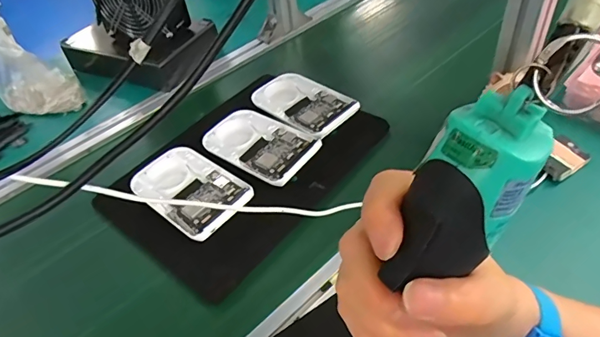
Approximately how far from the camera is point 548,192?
1.771 ft

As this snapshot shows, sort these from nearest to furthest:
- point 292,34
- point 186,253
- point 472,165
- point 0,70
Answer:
point 472,165
point 186,253
point 0,70
point 292,34

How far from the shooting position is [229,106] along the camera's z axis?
0.663 m

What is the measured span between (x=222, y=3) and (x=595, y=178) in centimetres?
84.3

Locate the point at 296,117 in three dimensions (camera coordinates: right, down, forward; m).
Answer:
(-0.004, -0.075, 0.646)

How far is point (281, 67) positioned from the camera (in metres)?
0.830

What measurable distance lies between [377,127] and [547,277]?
0.301m

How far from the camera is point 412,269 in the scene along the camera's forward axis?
7.06 inches

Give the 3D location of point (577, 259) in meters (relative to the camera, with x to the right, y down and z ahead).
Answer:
(0.351, 0.116, 0.560)

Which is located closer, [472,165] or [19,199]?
[472,165]

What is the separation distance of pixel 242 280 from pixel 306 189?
0.134 m

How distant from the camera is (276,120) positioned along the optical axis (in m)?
0.638

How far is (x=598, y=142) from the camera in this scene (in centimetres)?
55.7

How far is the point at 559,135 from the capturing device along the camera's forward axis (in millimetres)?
571

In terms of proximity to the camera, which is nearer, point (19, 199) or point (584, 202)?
point (584, 202)

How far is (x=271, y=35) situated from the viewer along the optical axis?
833mm

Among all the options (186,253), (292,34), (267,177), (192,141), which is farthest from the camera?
(292,34)

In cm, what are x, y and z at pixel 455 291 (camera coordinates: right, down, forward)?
(6.2, 4.9, 17.6)

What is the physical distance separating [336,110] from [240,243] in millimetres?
251

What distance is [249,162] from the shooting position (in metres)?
0.588

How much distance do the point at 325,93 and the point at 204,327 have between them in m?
0.381

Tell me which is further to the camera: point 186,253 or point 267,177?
point 267,177

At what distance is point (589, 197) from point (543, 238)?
0.075 metres
